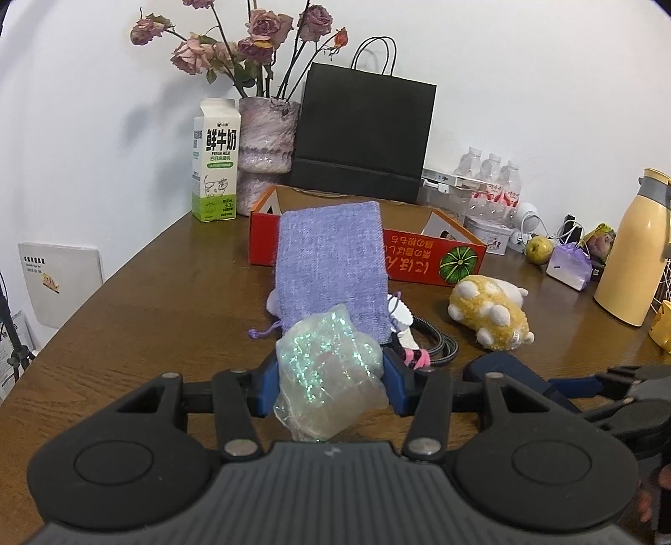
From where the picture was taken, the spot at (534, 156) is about 67 cm away.
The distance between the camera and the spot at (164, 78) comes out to 54 cm.
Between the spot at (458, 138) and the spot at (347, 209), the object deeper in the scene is the spot at (458, 138).
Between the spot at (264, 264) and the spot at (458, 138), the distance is 57 cm.
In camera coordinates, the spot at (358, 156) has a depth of 57 cm.
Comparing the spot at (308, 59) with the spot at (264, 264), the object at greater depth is the spot at (308, 59).
